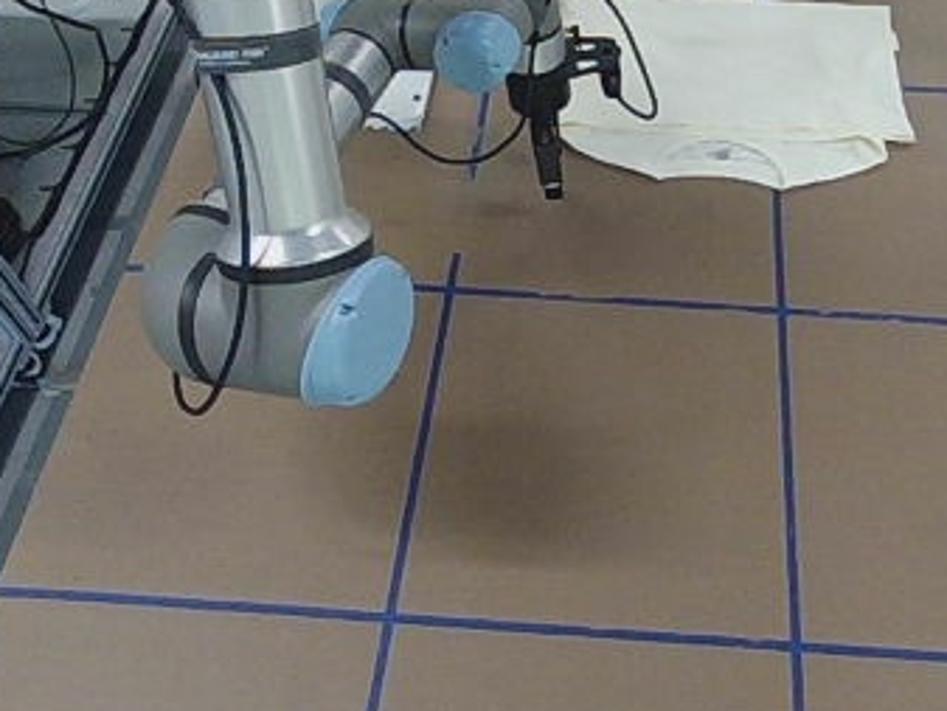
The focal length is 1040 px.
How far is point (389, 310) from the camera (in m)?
0.79
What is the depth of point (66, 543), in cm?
106.2
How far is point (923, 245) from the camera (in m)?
1.30
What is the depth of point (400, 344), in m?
0.82
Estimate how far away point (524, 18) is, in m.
1.05
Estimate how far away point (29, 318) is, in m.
2.13
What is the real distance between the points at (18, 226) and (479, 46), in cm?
166.8
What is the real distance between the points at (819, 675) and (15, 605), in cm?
79.1
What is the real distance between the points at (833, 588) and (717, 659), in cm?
14.0
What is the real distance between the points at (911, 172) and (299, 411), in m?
0.83
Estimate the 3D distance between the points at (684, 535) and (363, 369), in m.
0.44
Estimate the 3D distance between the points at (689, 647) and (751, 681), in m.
0.07
